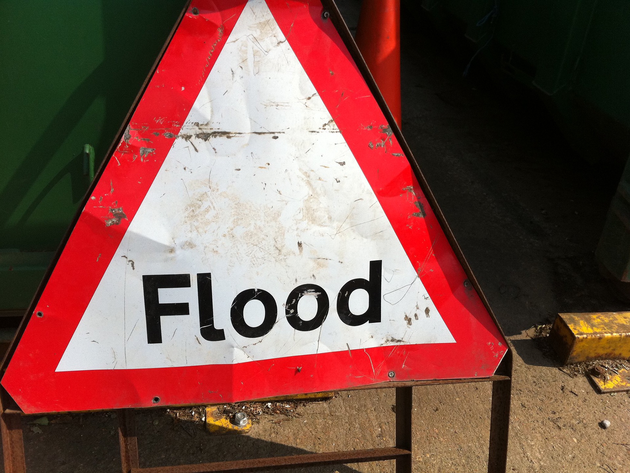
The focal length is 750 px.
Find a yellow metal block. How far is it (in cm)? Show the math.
Pixel: (223, 423)
Edges: (205, 417), (248, 431)
Span in the image = sqrt((248 - 205)^2 + (431 - 417)^2) = 45 px
Actual span ≈ 8.0 cm
Distance from the camera = focal length * actual span / span in the image = 750 * 8.0 / 45 = 133.3 cm
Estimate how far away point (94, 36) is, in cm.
105.6
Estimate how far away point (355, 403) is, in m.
1.418
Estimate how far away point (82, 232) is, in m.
0.901
